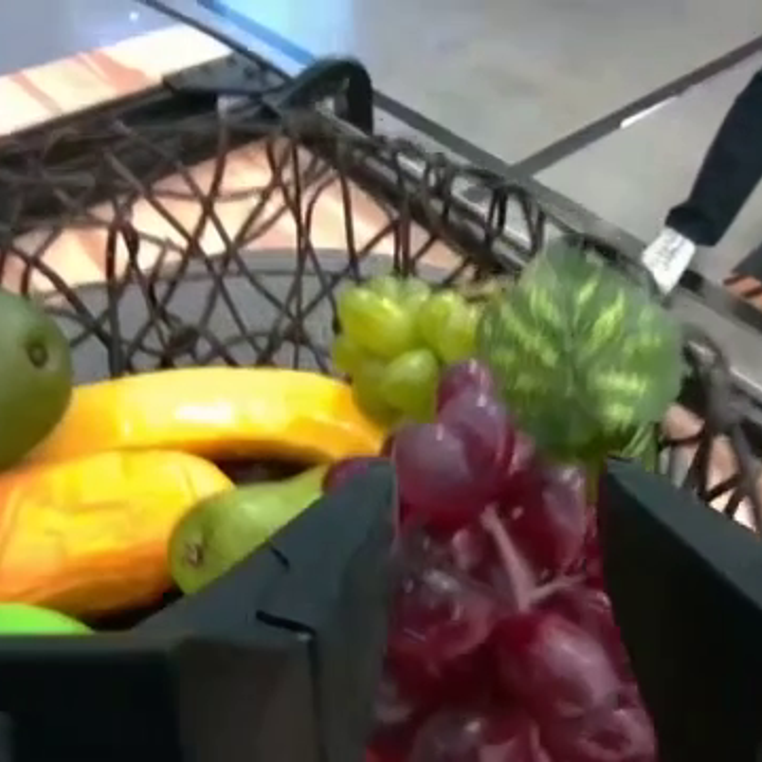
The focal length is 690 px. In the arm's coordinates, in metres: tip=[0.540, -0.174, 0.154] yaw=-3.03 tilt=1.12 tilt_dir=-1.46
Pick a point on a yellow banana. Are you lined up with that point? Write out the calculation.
Yellow banana: at (208, 413)
Spot straight below the gripper: (502, 558)
Offset right in the picture ≈ -0.090 m
Offset up in the picture ≈ 0.091 m
Picture right, in the arm's axes = (cos(yaw), sin(yaw)) = (cos(-3.03), sin(-3.03)) = (-0.994, -0.111)
Picture up, in the arm's axes = (-sin(yaw), cos(yaw)) = (0.111, -0.994)
Move = offset right × picture right + offset up × picture up = -0.090 × (-0.994, -0.111) + 0.091 × (0.111, -0.994) = (0.100, -0.080) m
Target = tip + move = (0.540, -0.174) + (0.100, -0.080) = (0.640, -0.254) m
Length of the move = √(0.100² + (-0.080)²) = 0.128 m
Lined up (within 0.02 m)? 0.128 ≥ 0.02, so no
